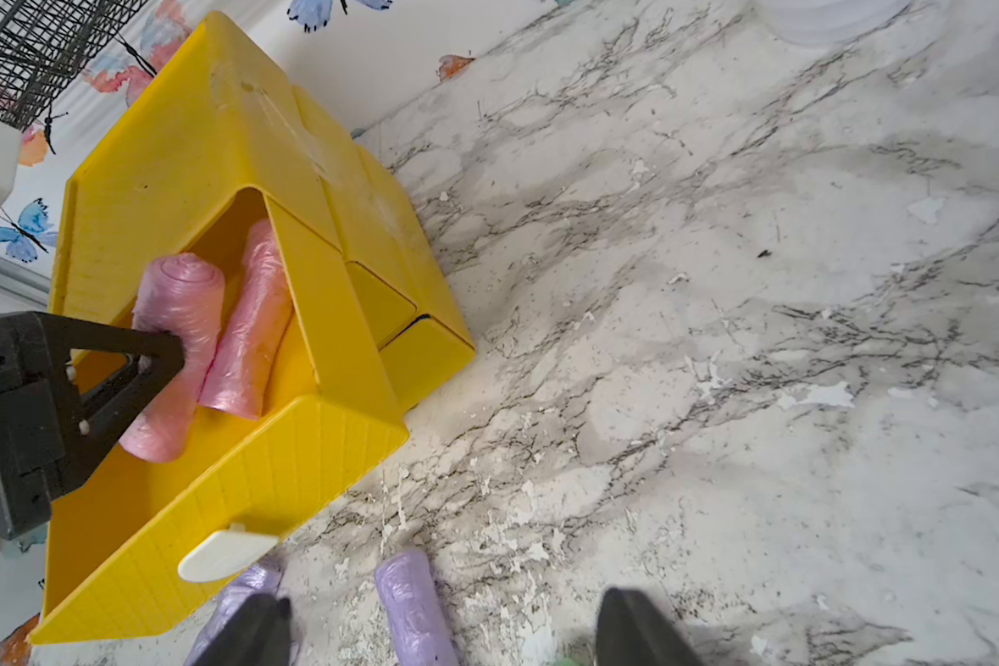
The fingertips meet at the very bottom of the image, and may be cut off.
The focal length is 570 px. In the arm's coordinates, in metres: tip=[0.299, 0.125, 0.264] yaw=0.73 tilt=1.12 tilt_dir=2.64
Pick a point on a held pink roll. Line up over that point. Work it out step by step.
Held pink roll: at (183, 292)
Going straight down, the gripper lands at: (733, 664)
Gap right in the picture ≈ -0.160 m
Gap up in the picture ≈ 0.135 m
Picture right, in the arm's axes = (cos(yaw), sin(yaw)) = (cos(0.73), sin(0.73)) = (0.745, 0.667)
Picture up, in the arm's axes = (-sin(yaw), cos(yaw)) = (-0.667, 0.745)
Move = gap right · picture right + gap up · picture up = -0.160 · (0.745, 0.667) + 0.135 · (-0.667, 0.745) = (-0.209, -0.006) m
New position = tip + move = (0.299, 0.125) + (-0.209, -0.006) = (0.090, 0.119) m
Distance to move = √((-0.209)² + (-0.006)²) = 0.209 m
Already lined up (within 0.02 m)? 0.209 ≥ 0.02, so no
